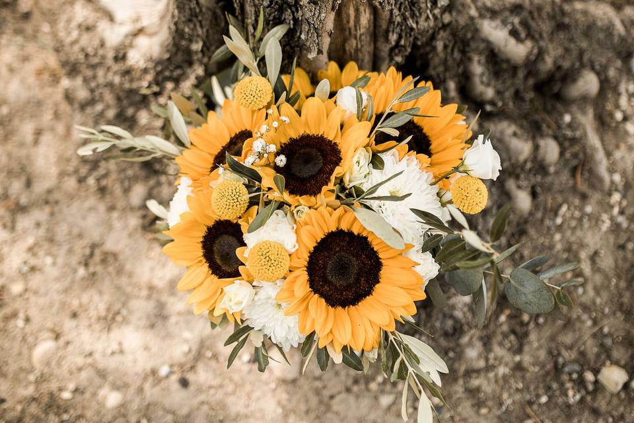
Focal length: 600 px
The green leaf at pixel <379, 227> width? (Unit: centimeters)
1.4 centimeters

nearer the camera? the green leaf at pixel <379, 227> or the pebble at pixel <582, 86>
The green leaf

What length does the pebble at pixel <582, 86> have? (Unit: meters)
0.048 meters

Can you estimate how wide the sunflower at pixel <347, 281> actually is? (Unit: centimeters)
11.6 centimeters

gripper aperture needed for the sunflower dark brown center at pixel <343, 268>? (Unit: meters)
0.063 meters

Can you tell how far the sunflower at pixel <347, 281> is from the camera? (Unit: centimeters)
50.3 centimeters

